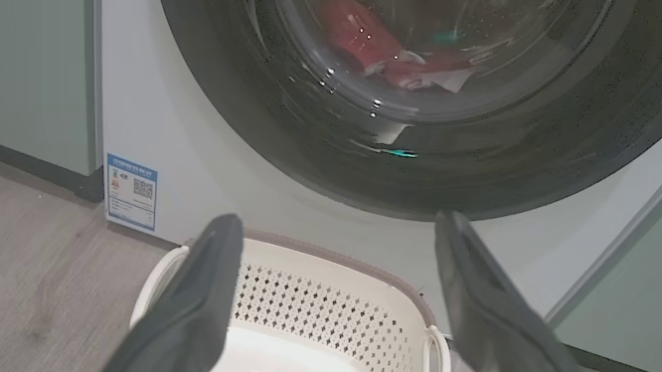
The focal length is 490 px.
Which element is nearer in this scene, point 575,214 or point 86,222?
point 575,214

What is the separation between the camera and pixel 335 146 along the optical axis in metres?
0.523

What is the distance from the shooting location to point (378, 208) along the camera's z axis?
1.759ft

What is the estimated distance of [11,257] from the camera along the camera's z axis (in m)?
0.675

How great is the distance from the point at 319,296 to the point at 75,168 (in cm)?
38.7

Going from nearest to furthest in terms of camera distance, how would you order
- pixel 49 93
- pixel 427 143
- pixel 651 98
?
pixel 651 98
pixel 427 143
pixel 49 93

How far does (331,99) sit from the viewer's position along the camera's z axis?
520mm

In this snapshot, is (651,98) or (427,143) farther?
(427,143)

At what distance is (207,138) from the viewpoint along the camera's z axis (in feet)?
1.945

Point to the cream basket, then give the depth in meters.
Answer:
(333, 302), 0.636 meters

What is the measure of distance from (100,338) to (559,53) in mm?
619

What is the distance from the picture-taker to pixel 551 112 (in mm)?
458

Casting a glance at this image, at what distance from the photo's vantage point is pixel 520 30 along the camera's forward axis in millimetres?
480

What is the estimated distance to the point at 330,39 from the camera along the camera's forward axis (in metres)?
0.562

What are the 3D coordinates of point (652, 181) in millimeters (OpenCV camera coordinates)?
(340, -5, 495)

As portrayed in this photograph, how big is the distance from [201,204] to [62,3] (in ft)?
0.919

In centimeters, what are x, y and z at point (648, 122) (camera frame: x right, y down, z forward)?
(28.3, -5.7, 41.9)

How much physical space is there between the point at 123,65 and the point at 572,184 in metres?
0.499
